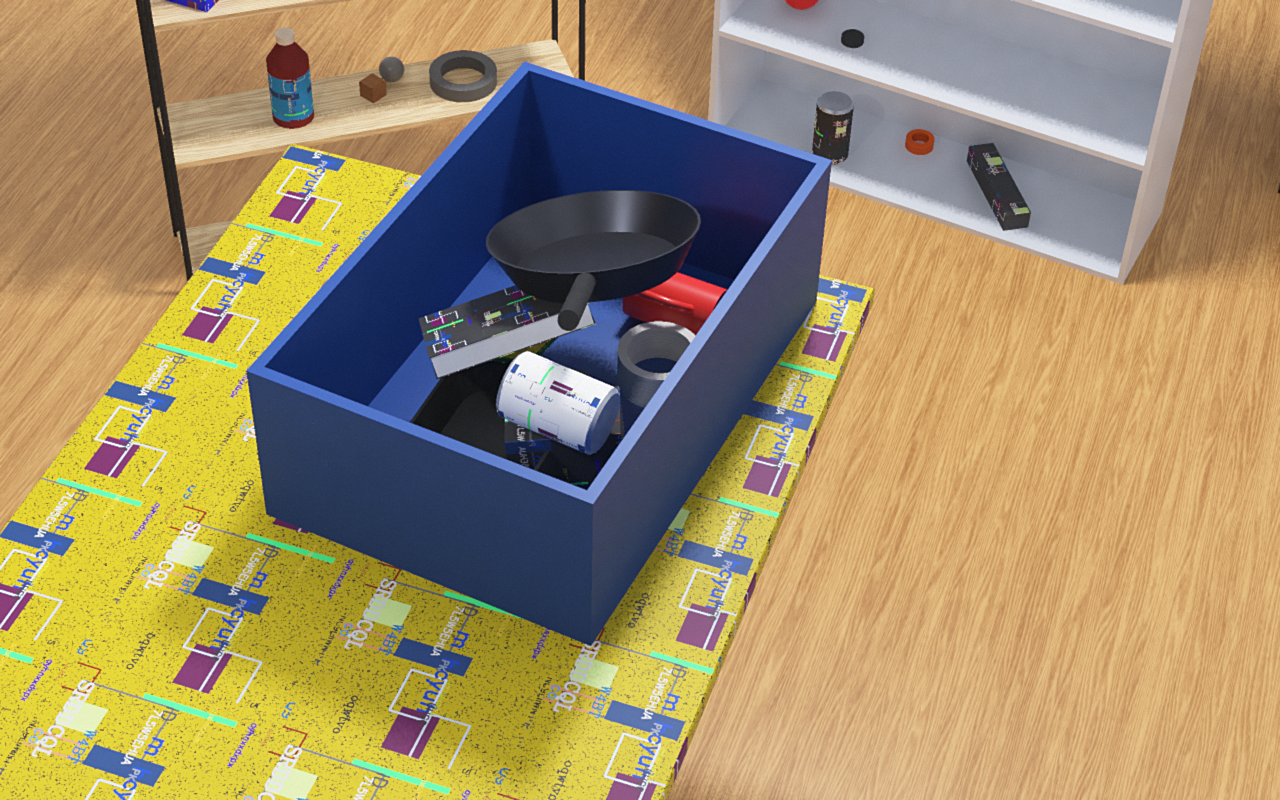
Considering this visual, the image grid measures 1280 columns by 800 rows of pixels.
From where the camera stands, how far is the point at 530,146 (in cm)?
274.8

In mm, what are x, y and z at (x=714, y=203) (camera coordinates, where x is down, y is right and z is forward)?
(-235, 89, 2669)

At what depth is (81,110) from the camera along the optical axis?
4.110 m

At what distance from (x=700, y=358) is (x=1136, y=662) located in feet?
3.945

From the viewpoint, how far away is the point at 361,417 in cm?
225.6

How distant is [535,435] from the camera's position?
2.341 meters

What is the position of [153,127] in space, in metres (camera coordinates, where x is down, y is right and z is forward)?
(-0.497, -0.888, 4.080)

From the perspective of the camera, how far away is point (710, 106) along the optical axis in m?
4.019

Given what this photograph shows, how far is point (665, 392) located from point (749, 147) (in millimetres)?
425

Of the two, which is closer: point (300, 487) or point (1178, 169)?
point (300, 487)

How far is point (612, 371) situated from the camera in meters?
2.618

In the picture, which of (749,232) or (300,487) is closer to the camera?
(300,487)

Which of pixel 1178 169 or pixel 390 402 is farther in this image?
pixel 1178 169

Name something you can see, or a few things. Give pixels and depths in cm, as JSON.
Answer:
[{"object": "book", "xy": [491, 329], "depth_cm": 241.8}, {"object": "pan", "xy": [594, 246], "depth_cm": 254.5}]

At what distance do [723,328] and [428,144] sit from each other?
1.787m

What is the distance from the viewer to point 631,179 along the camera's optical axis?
2706mm

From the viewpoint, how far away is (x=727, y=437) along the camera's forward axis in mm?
2549

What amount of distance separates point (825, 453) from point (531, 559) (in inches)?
52.12
